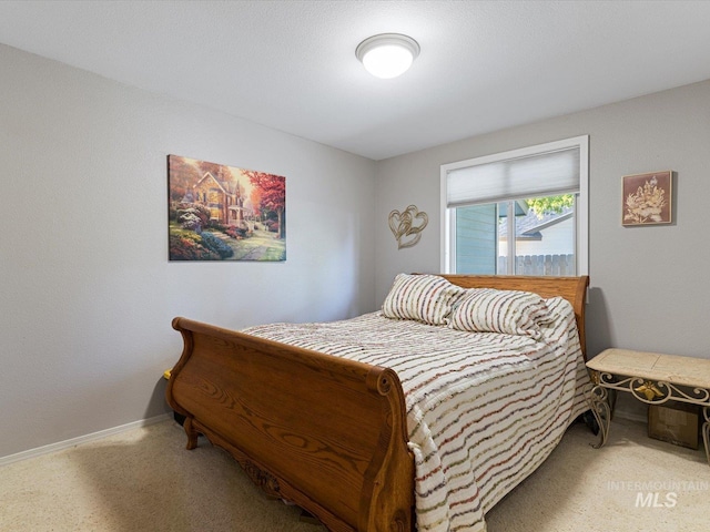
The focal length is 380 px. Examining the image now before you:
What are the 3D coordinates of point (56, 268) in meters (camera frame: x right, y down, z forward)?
(-1.78, 0.02, 2.26)

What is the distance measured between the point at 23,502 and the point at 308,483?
58.4 inches

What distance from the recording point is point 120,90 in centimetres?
249

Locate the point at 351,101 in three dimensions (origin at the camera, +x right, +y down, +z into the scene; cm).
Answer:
(-3, -120, 277)

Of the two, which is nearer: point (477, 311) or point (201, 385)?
point (201, 385)

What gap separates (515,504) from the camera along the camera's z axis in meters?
1.71

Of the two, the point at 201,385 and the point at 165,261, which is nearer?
the point at 201,385

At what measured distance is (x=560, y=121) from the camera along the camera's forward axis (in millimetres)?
3014

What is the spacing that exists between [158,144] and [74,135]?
48 centimetres

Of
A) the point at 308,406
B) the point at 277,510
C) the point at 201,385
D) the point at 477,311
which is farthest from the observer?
the point at 477,311

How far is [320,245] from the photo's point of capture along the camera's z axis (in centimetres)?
372

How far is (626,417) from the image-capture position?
8.80ft

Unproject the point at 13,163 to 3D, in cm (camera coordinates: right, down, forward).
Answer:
(-190, -57, 212)

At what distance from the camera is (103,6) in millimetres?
1769

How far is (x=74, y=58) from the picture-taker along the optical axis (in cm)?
221

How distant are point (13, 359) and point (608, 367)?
11.1 ft

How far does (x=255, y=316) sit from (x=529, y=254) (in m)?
2.42

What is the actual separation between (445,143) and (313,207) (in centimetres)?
143

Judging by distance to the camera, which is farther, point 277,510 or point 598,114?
point 598,114

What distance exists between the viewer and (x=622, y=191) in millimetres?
2711

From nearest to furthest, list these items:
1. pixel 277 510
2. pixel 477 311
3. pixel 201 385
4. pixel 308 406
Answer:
1. pixel 308 406
2. pixel 277 510
3. pixel 201 385
4. pixel 477 311

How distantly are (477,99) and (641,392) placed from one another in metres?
2.11

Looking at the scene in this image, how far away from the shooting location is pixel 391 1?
5.67 feet
